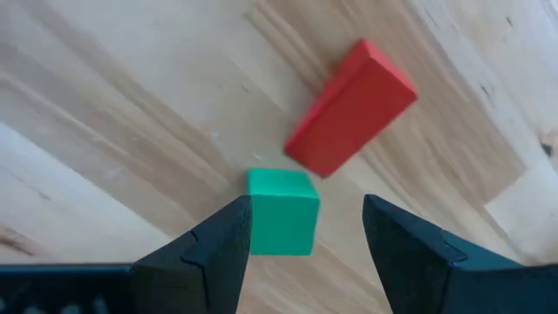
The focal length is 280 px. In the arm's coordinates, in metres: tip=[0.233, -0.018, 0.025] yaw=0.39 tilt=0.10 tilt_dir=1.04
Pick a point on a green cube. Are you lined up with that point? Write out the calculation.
Green cube: pixel (281, 212)
Spot straight below the gripper: (307, 194)
Offset right in the picture ≈ -0.012 m
Offset up in the picture ≈ -0.007 m
Picture right, in the arm's axes = (cos(yaw), sin(yaw)) = (cos(0.39), sin(0.39)) = (0.925, 0.380)
Picture up, in the arm's axes = (-sin(yaw), cos(yaw)) = (-0.380, 0.925)
Move = offset right * picture right + offset up * picture up = -0.012 * (0.925, 0.380) + (-0.007) * (-0.380, 0.925) = (-0.008, -0.011) m
Target = tip + move = (0.233, -0.018) + (-0.008, -0.011) = (0.225, -0.029) m
Distance to move = sqrt((-0.008)^2 + (-0.011)^2) = 0.014 m
Lined up (within 0.02 m)? 0.014 < 0.02, so yes
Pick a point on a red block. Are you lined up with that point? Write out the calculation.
Red block: pixel (351, 107)
Spot straight below the gripper: (307, 194)
Offset right in the picture ≈ 0.021 m
Offset up in the picture ≈ 0.035 m
Picture right, in the arm's axes = (cos(yaw), sin(yaw)) = (cos(0.39), sin(0.39)) = (0.925, 0.380)
Picture up, in the arm's axes = (-sin(yaw), cos(yaw)) = (-0.380, 0.925)
Move = offset right * picture right + offset up * picture up = 0.021 * (0.925, 0.380) + 0.035 * (-0.380, 0.925) = (0.006, 0.040) m
Target = tip + move = (0.233, -0.018) + (0.006, 0.040) = (0.239, 0.022) m
Distance to move = sqrt(0.006^2 + 0.040^2) = 0.040 m
Lined up (within 0.02 m)? 0.040 >= 0.02, so no
